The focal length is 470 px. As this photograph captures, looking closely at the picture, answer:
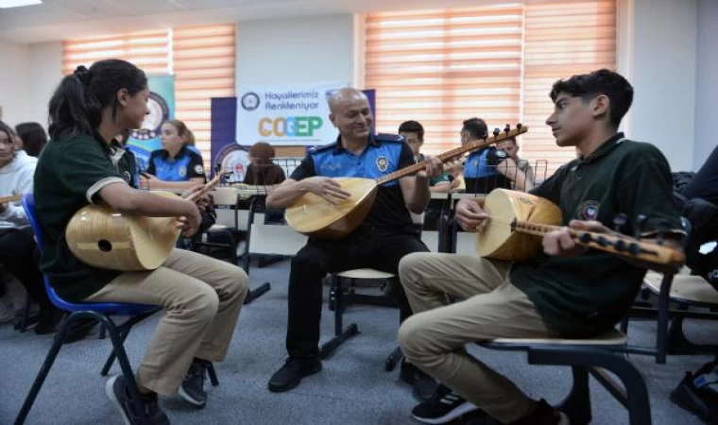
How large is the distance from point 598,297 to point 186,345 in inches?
46.0

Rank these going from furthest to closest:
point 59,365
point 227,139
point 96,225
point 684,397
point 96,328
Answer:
point 227,139, point 96,328, point 59,365, point 684,397, point 96,225

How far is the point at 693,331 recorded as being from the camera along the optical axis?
8.25 ft

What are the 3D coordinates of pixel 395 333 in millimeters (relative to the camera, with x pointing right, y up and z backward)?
(192, -642, -2475)

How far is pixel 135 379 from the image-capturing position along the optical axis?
4.76ft

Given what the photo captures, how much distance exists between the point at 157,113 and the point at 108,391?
15.8 ft

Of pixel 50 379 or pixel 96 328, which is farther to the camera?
pixel 96 328

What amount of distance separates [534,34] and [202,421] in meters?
4.74

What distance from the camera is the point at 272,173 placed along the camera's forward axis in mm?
3900

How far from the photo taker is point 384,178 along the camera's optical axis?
6.56ft

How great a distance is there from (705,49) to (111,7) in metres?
5.93

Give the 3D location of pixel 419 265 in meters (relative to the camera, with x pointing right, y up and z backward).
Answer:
(0.20, -0.18, -1.56)

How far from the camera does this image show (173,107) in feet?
18.5

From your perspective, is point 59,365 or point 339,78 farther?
point 339,78

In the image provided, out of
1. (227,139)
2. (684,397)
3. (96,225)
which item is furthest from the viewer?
(227,139)

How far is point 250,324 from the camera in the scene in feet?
8.52

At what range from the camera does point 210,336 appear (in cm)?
171

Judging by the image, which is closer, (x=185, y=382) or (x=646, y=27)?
(x=185, y=382)

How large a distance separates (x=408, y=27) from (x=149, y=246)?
438cm

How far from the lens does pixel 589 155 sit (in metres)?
1.32

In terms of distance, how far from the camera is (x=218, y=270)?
1.69 metres

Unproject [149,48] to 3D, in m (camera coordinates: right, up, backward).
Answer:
(-2.67, 2.09, -5.96)

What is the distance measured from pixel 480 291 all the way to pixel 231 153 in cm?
446
